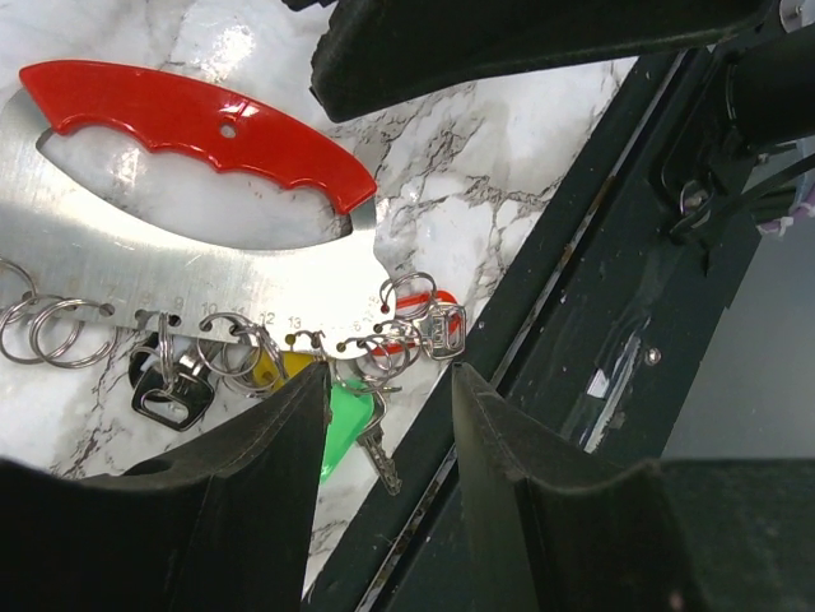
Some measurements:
* **the green tag at column 352, row 411 side-to-side offset:** Left 17 mm
* **sideways offset of the yellow tag at column 264, row 372 from fingertips:** Left 49 mm
* **fingertip plane to the key at column 369, row 439:** 12 mm
* **left/right shift for the key at column 369, row 439:** Left 11 mm
